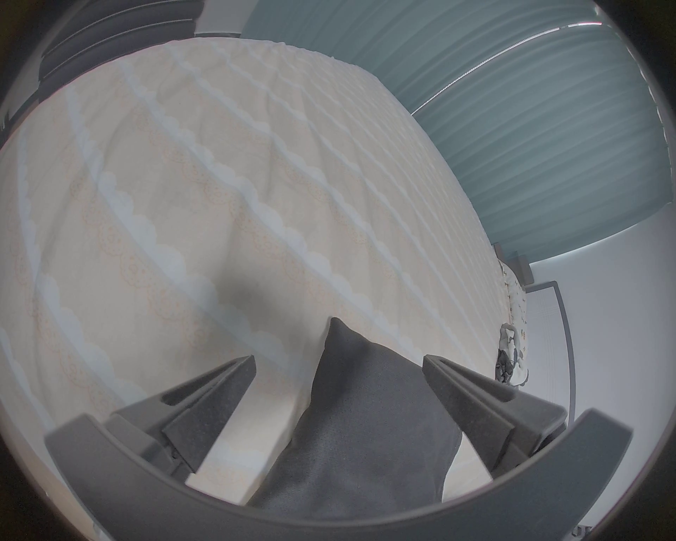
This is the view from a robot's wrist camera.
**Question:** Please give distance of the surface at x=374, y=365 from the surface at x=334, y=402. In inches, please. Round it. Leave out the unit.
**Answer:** 2

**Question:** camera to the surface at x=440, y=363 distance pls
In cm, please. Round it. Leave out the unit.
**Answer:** 8

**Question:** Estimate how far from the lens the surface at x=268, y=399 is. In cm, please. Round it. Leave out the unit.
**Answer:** 10

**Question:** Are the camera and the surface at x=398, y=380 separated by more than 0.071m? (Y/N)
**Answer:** Y

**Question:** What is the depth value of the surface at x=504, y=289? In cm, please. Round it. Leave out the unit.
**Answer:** 92

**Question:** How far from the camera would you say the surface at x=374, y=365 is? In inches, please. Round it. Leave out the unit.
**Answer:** 6

